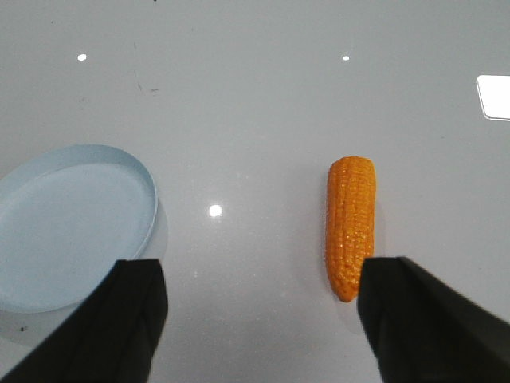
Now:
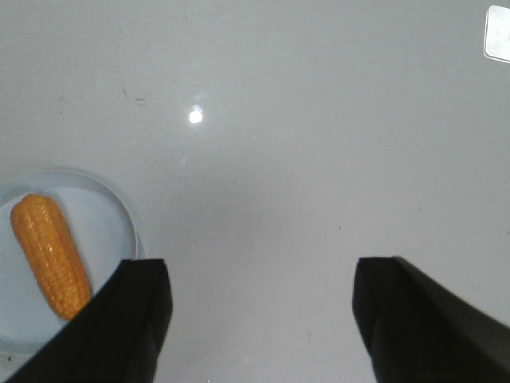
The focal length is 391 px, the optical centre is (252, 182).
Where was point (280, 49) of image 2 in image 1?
[277, 37]
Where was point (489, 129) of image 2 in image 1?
[493, 65]
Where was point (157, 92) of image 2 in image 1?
[169, 83]
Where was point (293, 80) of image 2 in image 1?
[293, 56]
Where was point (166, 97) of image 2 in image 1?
[178, 85]
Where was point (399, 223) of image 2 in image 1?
[424, 149]
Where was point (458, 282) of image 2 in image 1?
[504, 192]
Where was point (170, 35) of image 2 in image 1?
[177, 42]
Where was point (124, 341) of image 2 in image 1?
on the gripper
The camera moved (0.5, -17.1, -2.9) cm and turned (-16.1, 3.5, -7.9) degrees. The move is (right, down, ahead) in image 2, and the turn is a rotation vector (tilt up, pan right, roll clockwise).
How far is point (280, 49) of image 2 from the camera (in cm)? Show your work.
Same point in image 1: (277, 37)
Lens distortion: small
Corrected for the turn = (277, 37) rotated by (16.1, -3.5, 7.9) degrees = (286, -101)
Shift in y = -101 - 49 = -150 px
Pixels from centre = -101 - 182 = -283 px
Depth = (focal length * move down - pixels from centre * move ahead) / shift = (391 * (-17.1) - (-283) * (-2.9)) / (-150) = (-6686.1 - 820.7) / (-150) = -7506.8 / (-150) = 50.0 cm
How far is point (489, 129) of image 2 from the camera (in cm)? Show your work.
Same point in image 1: (493, 65)
Lens distortion: small
Corrected for the turn = (493, 65) rotated by (16.1, -3.5, 7.9) degrees = (510, -23)
Shift in y = -23 - 129 = -152 px
Pixels from centre = -23 - 182 = -205 px
Depth = (focal length * move down - pixels from centre * move ahead) / shift = (391 * (-17.1) - (-205) * (-2.9)) / (-152) = (-6686.1 - 594.5) / (-152) = -7280.6 / (-152) = 47.9 cm
